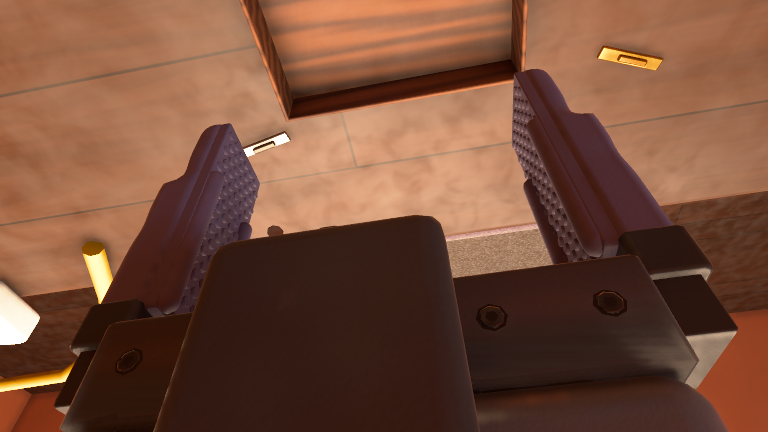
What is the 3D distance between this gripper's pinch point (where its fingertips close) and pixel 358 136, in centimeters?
21.6

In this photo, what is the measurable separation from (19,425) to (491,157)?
2860 millimetres

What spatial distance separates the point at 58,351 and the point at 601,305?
8.426ft

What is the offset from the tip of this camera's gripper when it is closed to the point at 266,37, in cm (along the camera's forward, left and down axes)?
(13.7, 7.5, -8.9)

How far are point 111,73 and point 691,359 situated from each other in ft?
1.246

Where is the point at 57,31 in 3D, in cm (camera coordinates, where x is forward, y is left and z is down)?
(30.2, 22.4, -12.7)

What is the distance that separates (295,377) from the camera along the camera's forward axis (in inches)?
1.70

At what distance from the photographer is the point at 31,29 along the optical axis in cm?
30.1

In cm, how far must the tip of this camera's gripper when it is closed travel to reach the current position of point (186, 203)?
6.7

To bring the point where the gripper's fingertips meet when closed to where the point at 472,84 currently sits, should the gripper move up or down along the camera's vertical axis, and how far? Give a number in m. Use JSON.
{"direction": "up", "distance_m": 0.061}

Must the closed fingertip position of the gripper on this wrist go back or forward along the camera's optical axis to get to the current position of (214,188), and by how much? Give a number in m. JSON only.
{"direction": "back", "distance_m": 0.029}

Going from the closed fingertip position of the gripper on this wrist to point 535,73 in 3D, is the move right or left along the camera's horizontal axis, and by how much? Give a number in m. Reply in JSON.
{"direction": "right", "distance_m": 0.050}

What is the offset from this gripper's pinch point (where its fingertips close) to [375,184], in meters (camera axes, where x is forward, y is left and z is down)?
(0.249, 0.005, 0.000)

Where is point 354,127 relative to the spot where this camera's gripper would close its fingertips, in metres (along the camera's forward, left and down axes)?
(0.206, 0.021, -0.043)

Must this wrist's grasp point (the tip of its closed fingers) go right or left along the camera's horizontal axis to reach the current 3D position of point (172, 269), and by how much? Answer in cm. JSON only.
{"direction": "left", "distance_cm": 4.7}

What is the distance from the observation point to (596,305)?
0.219 ft

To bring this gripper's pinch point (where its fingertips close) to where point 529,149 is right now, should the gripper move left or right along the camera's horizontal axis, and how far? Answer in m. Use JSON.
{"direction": "right", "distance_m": 0.048}

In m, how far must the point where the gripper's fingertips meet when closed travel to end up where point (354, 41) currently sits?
0.179

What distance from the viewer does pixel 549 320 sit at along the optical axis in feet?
0.218

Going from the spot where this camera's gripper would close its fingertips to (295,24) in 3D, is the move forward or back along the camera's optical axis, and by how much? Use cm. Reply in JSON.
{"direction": "forward", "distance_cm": 14.3}
